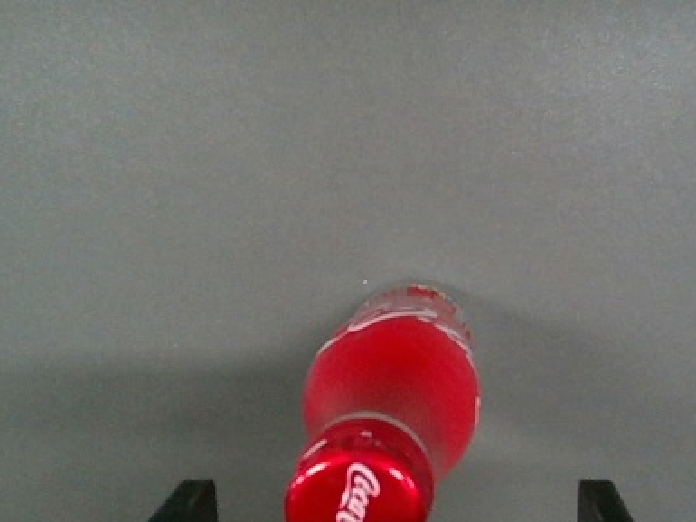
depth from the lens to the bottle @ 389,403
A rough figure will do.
15 centimeters
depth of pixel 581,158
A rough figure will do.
30 centimeters
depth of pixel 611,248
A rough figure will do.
30 centimeters
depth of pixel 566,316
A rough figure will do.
30 centimeters
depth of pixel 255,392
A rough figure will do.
32 centimeters
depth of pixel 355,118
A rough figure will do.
31 centimeters
